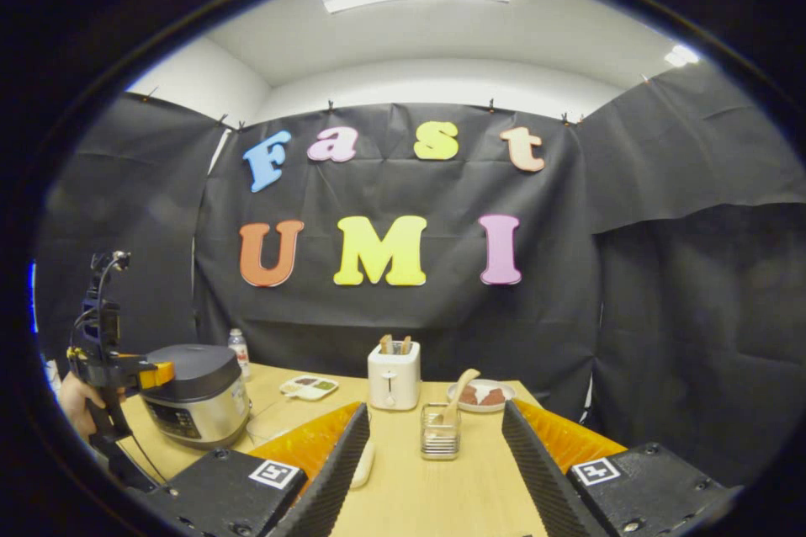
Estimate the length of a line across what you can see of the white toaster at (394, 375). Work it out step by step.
Real span ≈ 13.0 cm
Edge pixels: (368, 375), (420, 375)
Apparent span = 420 - 368 = 52 px
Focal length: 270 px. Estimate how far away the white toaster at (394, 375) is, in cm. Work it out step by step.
Distance from the camera = focal length · real span / apparent span = 270 · 13.0 / 52 = 67.5 cm
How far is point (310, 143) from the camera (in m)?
0.92
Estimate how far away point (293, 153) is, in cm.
91.6
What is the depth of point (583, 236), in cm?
95.3
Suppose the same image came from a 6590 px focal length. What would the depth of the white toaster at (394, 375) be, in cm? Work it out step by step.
Distance from the camera = focal length · real span / apparent span = 6590 · 13.0 / 52 = 1647.5 cm
